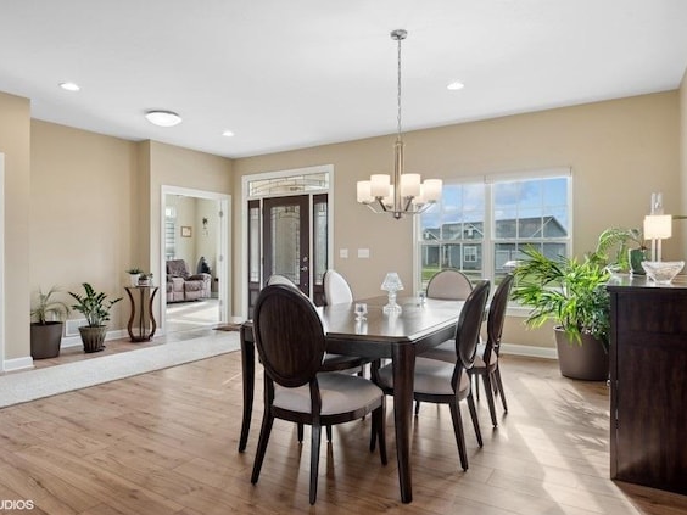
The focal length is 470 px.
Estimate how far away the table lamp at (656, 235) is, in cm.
278.7
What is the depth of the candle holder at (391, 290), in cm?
316.2
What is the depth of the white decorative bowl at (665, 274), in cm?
226.8
